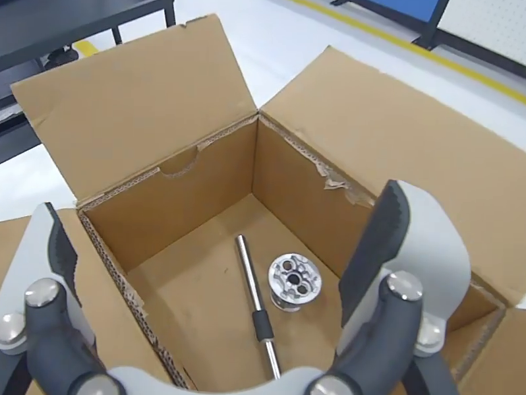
- the round metal hub near (294, 282) grasp width: 6 centimeters.
- the round metal hub near (294, 282) depth estimate: 35 centimeters.
- range the round metal hub near (294, 282) to the thin metal rod near (250, 276): 6 centimeters.
